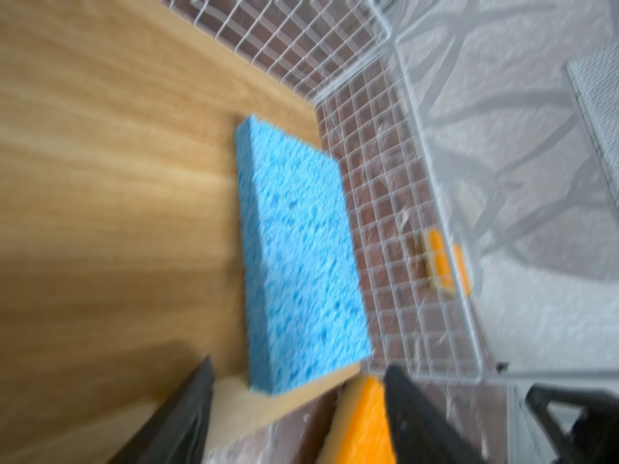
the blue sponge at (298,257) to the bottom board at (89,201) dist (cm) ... 8.5
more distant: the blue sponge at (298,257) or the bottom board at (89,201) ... blue sponge
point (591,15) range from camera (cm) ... 38.7
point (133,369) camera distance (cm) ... 8.2
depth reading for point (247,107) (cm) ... 15.5
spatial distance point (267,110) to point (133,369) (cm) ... 14.7
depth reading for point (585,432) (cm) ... 21.8
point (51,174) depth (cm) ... 7.9
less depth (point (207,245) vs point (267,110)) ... point (207,245)
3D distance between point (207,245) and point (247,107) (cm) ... 8.7
